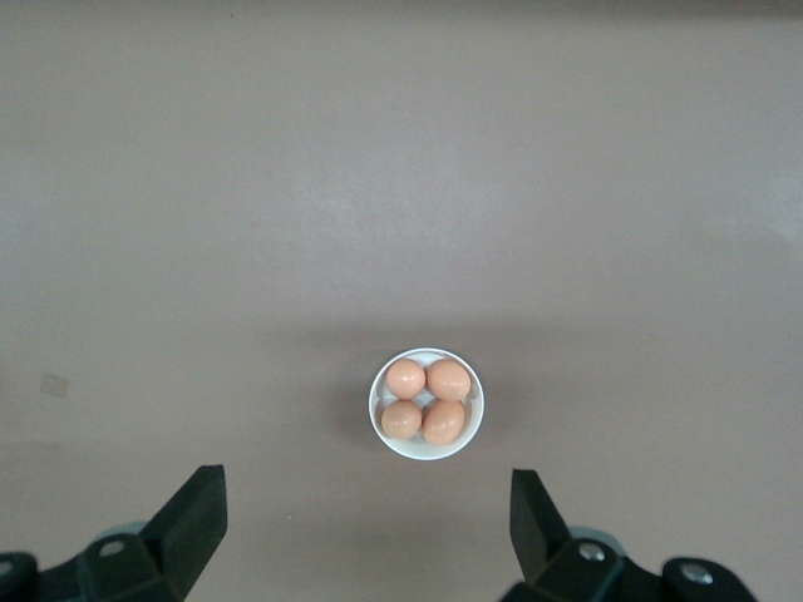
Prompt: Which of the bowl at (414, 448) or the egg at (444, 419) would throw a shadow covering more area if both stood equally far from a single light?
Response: The bowl.

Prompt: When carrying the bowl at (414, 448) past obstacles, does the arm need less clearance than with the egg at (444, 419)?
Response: No.

